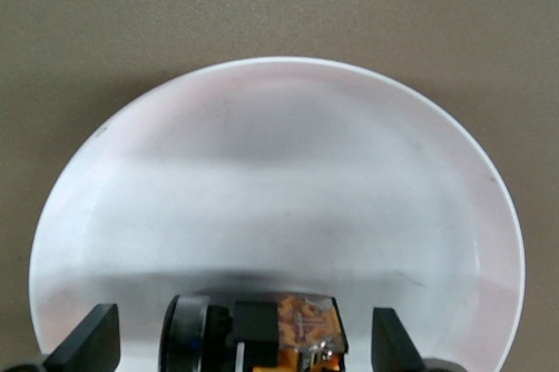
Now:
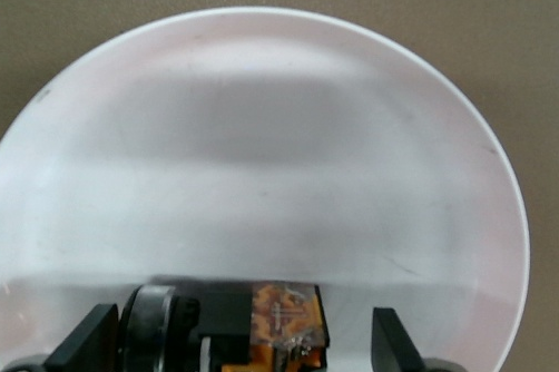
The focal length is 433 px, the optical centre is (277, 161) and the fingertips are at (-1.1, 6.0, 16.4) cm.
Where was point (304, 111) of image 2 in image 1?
[325, 142]
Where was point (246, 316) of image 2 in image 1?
[273, 324]
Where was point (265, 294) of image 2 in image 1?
[288, 305]
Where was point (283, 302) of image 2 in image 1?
[304, 312]
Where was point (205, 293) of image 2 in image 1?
[236, 302]
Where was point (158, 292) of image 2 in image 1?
[195, 302]
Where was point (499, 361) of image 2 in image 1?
[499, 362]
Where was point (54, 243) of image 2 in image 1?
[102, 253]
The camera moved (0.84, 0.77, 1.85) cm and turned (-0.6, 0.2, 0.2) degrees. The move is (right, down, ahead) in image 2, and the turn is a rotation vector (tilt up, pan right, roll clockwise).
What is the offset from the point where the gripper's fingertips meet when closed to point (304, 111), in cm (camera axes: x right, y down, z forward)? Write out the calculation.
In image 1: (325, 142)
Lens distortion: small
Corrected for the turn = (325, 142) rotated by (0.6, -0.2, -0.2) degrees = (323, 137)
Disparity in y = 137 - 111 = 26 px
Pixels from centre = 137 - 161 = -24 px
Depth = (focal length * move down - pixels from centre * move ahead) / disparity = (433 * 0.77 - (-24) * 1.85) / 26 = (333.41 - (-44.4)) / 26 = 377.81 / 26 = 14.5 cm
Right of the camera = (x - centre x) * depth / focal length = (304 - 277) * 14.5 / 433 = 0.9 cm
Down from the camera = (y - centre y) * depth / focal length = (111 - 161) * 14.5 / 433 = -1.7 cm
From the fingertips = (right, down, depth) - fingertips = (0.9, -1.7, 14.5) - (-1.1, 6.0, 16.4) = (2.0, -7.7, -1.9) cm
Would closing now pinch that exact spot? no
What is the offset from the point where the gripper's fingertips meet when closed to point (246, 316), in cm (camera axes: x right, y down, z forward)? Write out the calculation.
In image 1: (273, 324)
Lens distortion: small
Corrected for the turn = (273, 324) rotated by (0.6, -0.2, -0.2) degrees = (272, 319)
Disparity in x = 272 - 246 = 26 px
Pixels from centre = 272 - 277 = -5 px
Depth = (focal length * move right - pixels from centre * move ahead) / disparity = (433 * 0.84 - (-5) * 1.85) / 26 = (363.72 - (-9.25)) / 26 = 372.97 / 26 = 14.3 cm
Right of the camera = (x - centre x) * depth / focal length = (246 - 277) * 14.3 / 433 = -1.0 cm
Down from the camera = (y - centre y) * depth / focal length = (316 - 161) * 14.3 / 433 = 5.1 cm
From the fingertips = (right, down, depth) - fingertips = (-1.0, 5.1, 14.3) - (-1.1, 6.0, 16.4) = (0.1, -0.9, -2.1) cm
Would closing now pinch that exact spot? maybe
